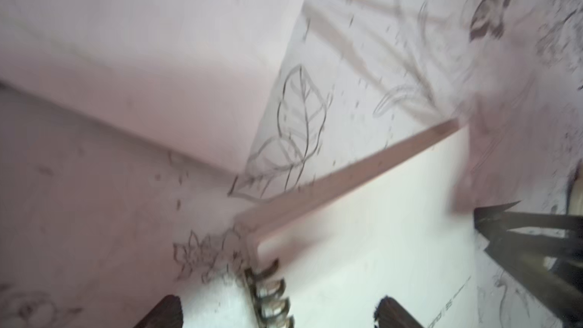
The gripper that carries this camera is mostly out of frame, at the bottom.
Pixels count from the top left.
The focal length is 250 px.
Calculate the end-effector-frame translation, excluding approach, that aligns the gripper with the black coils. In inches, please.
Answer: 0.1 left and 1.0 down
I'd like the distance from the camera to the black coils. In inches, please.
Answer: 4.7
